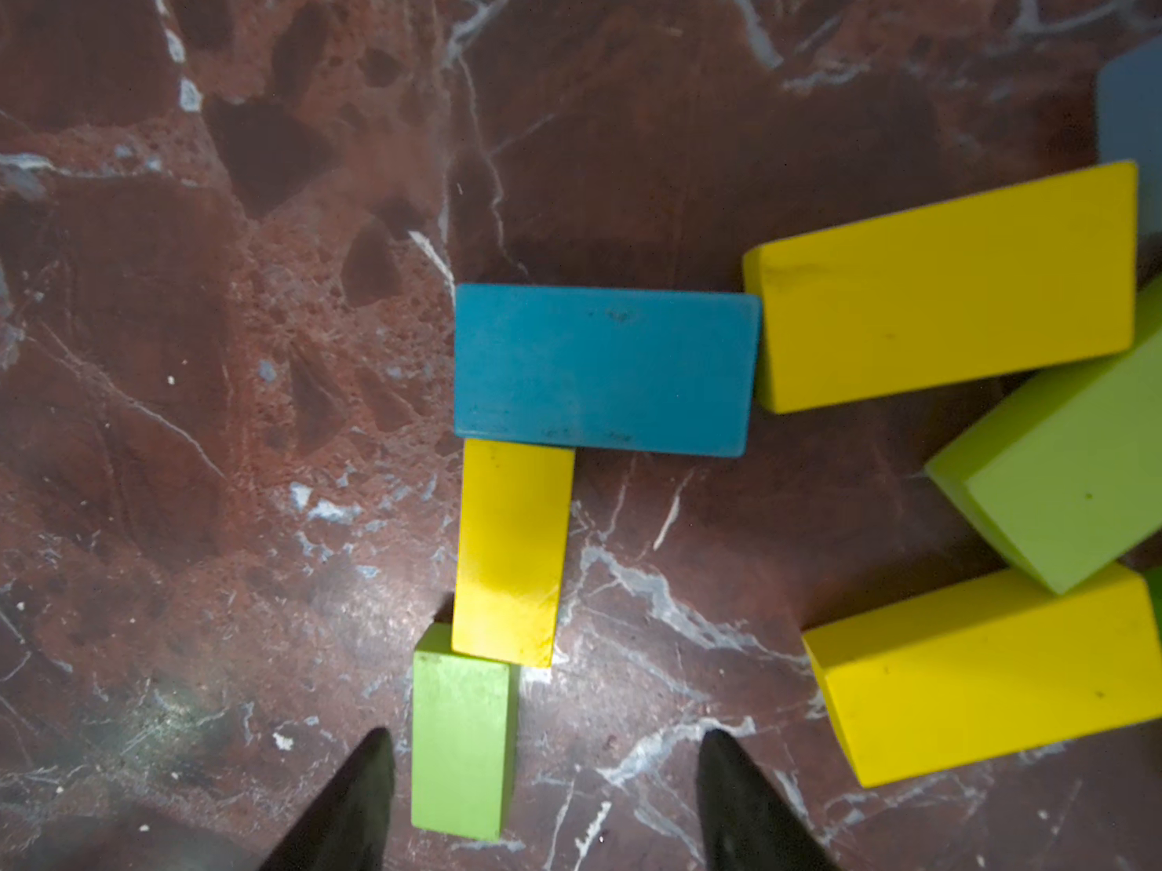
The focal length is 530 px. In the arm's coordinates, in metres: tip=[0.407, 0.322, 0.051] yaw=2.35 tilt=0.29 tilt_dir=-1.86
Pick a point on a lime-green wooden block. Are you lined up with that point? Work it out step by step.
Lime-green wooden block: at (464, 722)
Spot straight below the gripper: (571, 623)
Offset right in the picture ≈ -0.025 m
Offset up in the picture ≈ -0.020 m
Picture right, in the arm's axes = (cos(yaw), sin(yaw)) = (cos(2.35), sin(2.35)) = (-0.703, 0.711)
Picture up, in the arm's axes = (-sin(yaw), cos(yaw)) = (-0.711, -0.703)
Move = offset right · picture right + offset up · picture up = -0.025 · (-0.703, 0.711) + (-0.020) · (-0.711, -0.703) = (0.032, -0.004) m
New position = tip + move = (0.407, 0.322) + (0.032, -0.004) = (0.439, 0.318) m
Distance to move = √(0.032² + (-0.004)²) = 0.032 m
Lined up (within 0.02 m)? 0.032 ≥ 0.02, so no
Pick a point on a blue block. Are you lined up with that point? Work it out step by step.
Blue block: at (610, 369)
Spot straight below the gripper: (571, 623)
Offset right in the picture ≈ 0.009 m
Offset up in the picture ≈ 0.062 m
Picture right, in the arm's axes = (cos(yaw), sin(yaw)) = (cos(2.35), sin(2.35)) = (-0.703, 0.711)
Picture up, in the arm's axes = (-sin(yaw), cos(yaw)) = (-0.711, -0.703)
Move = offset right · picture right + offset up · picture up = 0.009 · (-0.703, 0.711) + 0.062 · (-0.711, -0.703) = (-0.050, -0.037) m
New position = tip + move = (0.407, 0.322) + (-0.050, -0.037) = (0.357, 0.285) m
Distance to move = √((-0.050)² + (-0.037)²) = 0.062 m
Lined up (within 0.02 m)? 0.062 ≥ 0.02, so no
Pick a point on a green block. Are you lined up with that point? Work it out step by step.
Green block: at (1118, 437)
Spot straight below the gripper: (571, 623)
Offset right in the picture ≈ 0.100 m
Offset up in the picture ≈ 0.052 m
Picture right, in the arm's axes = (cos(yaw), sin(yaw)) = (cos(2.35), sin(2.35)) = (-0.703, 0.711)
Picture up, in the arm's axes = (-sin(yaw), cos(yaw)) = (-0.711, -0.703)
Move = offset right · picture right + offset up · picture up = 0.100 · (-0.703, 0.711) + 0.052 · (-0.711, -0.703) = (-0.107, 0.035) m
New position = tip + move = (0.407, 0.322) + (-0.107, 0.035) = (0.300, 0.357) m
Distance to move = √((-0.107)² + 0.035²) = 0.113 m
Lined up (within 0.02 m)? 0.113 ≥ 0.02, so no
